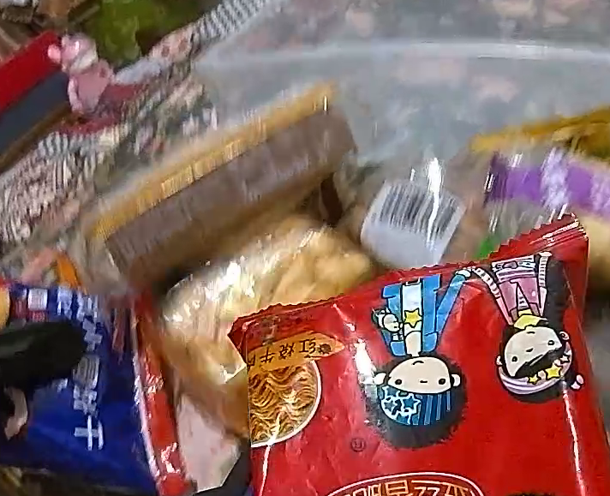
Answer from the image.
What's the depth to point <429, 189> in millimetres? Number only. 181
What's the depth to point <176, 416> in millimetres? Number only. 184
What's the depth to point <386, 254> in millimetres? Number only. 175
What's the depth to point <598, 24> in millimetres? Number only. 280
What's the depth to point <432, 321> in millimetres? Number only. 102
